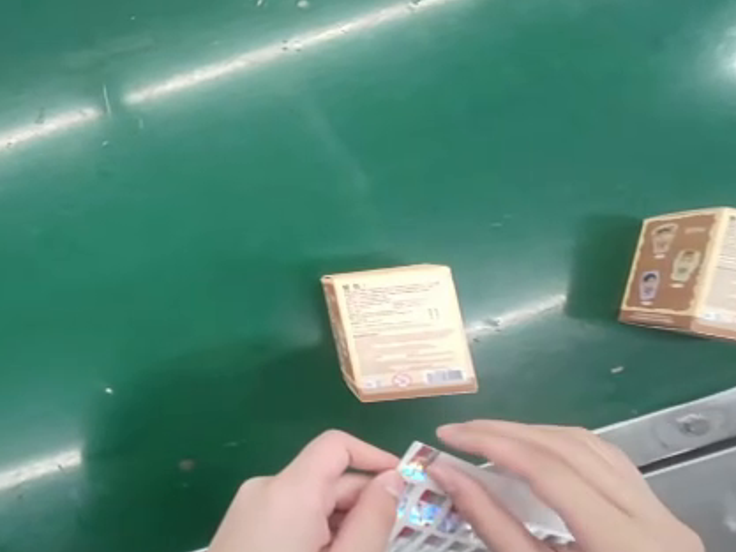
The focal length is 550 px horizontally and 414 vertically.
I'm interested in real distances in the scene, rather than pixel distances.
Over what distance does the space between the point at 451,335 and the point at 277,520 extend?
189 millimetres

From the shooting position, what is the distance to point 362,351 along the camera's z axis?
363 mm

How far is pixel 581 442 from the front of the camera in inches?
10.95

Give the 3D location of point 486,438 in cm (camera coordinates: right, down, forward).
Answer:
(4.7, 9.3, 27.4)

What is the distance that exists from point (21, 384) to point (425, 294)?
0.309 metres

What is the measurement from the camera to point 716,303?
1.339 feet

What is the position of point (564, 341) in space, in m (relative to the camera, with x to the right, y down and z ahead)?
(0.137, 0.063, 0.474)

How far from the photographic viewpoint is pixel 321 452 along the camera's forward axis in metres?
0.254

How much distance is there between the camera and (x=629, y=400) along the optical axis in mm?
474

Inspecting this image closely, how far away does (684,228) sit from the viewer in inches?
17.10

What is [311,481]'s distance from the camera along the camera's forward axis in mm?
237

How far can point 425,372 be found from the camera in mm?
371

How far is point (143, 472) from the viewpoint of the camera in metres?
0.401

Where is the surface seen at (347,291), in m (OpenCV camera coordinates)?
(-0.016, 0.013, 0.359)

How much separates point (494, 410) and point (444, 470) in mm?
192
